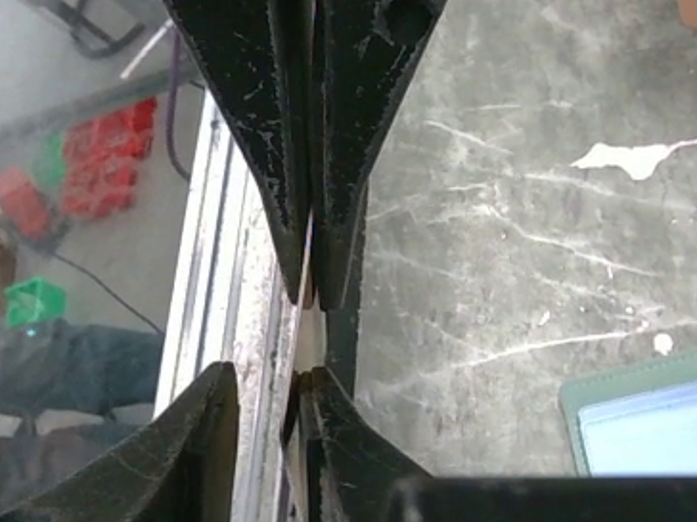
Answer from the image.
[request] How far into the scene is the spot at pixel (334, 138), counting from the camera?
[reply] 12.6 centimetres.
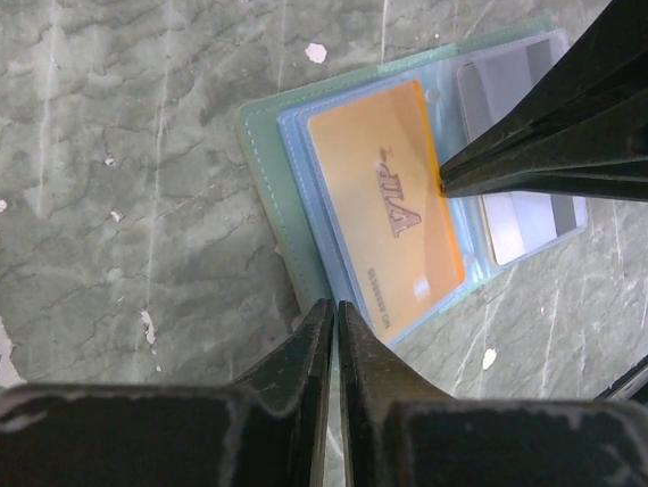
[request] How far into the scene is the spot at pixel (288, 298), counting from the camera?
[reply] 15.9 centimetres.
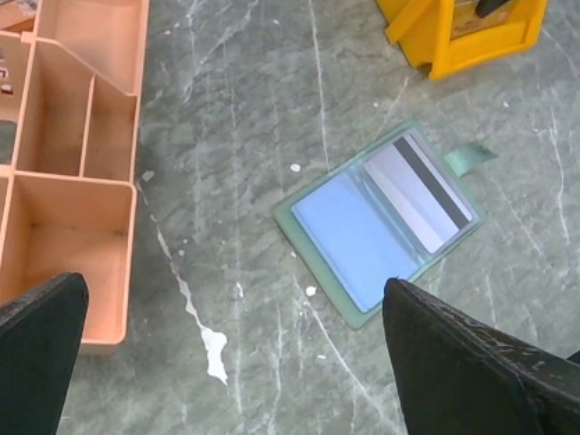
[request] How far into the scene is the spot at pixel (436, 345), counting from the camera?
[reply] 12.5 centimetres.
